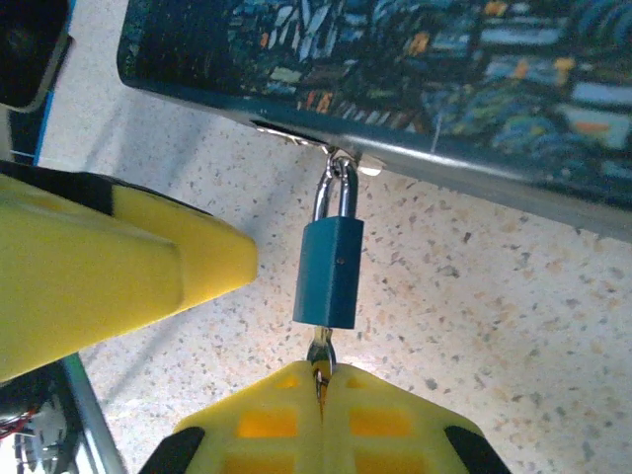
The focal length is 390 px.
[request] What is the distance between the camera and the small blue-grey padlock at <329, 272> in cm? Roughly is fine. Write numbers in words.
[reply] Eight centimetres.
[request] Is the thin key at <319, 348> less than 6 centimetres out from the lens?
[reply] Nope.
[request] Depth estimate for the point at <345, 131>, please. (in cm) Roughly is fine. Write numbers in words.
[reply] Seven centimetres.
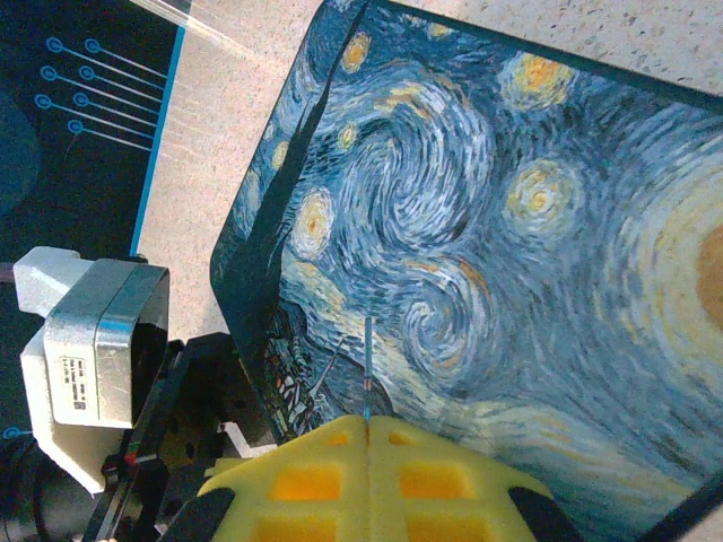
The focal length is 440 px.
[request] What is the distance between the camera and the thin dark metal key at <368, 361> in cm? Roughly is fine. Write numbers in words.
[reply] Eleven centimetres.
[request] Is the point at <338, 491> less than 14 centimetres out from the lens?
[reply] Yep.
[request] Depth estimate for the point at <310, 473>, please. (in cm) Roughly is fine. Write numbers in words.
[reply] Seven centimetres.
